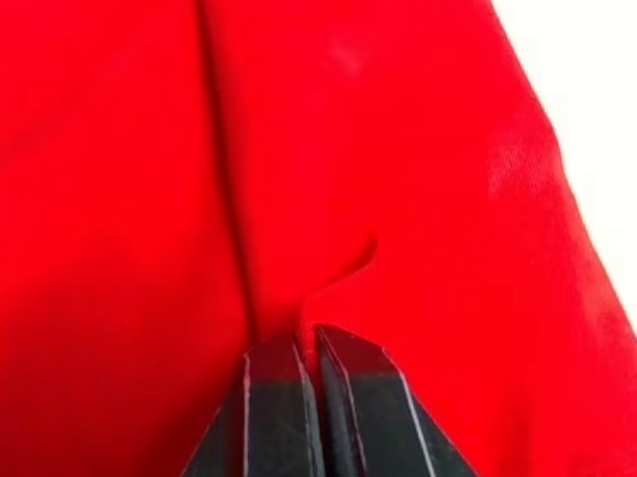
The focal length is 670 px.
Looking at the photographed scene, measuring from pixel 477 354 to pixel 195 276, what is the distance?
0.147ft

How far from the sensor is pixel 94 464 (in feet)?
0.296

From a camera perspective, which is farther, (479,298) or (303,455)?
(479,298)

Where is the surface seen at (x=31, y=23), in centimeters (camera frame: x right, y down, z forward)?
(-5.3, -4.0, 12.3)

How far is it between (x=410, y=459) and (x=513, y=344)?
0.043 meters

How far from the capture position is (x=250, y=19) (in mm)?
121

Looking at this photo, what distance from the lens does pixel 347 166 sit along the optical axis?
0.370ft

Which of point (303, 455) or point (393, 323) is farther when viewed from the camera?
point (393, 323)

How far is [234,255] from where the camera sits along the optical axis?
0.106m

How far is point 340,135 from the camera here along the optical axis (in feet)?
0.377

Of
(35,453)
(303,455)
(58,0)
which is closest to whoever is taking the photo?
(303,455)

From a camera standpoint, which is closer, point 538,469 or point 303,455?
point 303,455

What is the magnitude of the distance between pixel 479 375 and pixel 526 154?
0.134 ft

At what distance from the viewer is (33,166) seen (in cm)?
11.1

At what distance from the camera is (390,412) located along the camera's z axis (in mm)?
70

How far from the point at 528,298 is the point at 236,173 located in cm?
5.0

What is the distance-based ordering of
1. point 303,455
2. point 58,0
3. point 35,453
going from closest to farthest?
point 303,455
point 35,453
point 58,0

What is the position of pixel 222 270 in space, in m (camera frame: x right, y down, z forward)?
(-0.015, 0.005, 0.105)

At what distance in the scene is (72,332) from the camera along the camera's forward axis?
0.325 feet

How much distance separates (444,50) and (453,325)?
0.053 meters

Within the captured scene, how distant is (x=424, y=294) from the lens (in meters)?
0.105

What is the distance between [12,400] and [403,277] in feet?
0.202

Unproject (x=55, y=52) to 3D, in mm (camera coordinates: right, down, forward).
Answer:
(-48, -34, 122)
